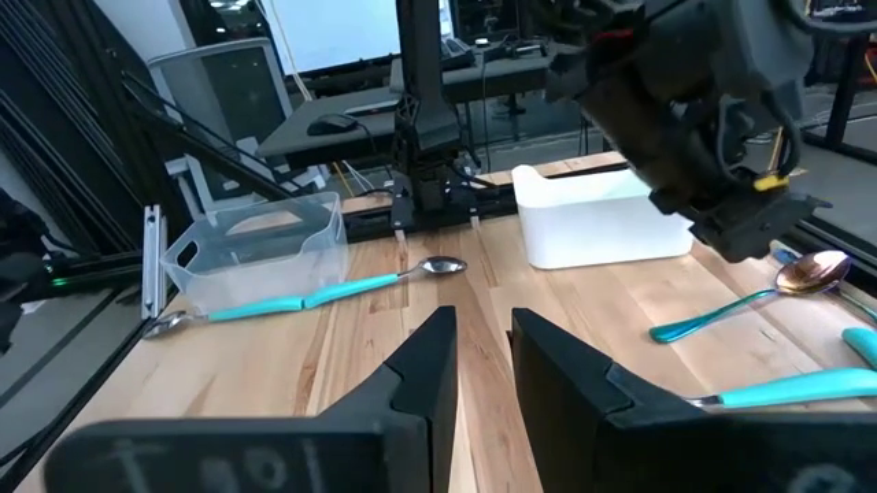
**Question:** Is the gold spoon near (817, 271)'s pixel column index in the image higher than the teal handle near (668, 333)'s?
[a] no
[b] yes
**Answer:** [b]

**Question:** Which direction, left or right, must x grow across the image so that the gold spoon near (817, 271) gets a smaller x than the teal handle near (668, 333)?
[a] right
[b] left
**Answer:** [b]

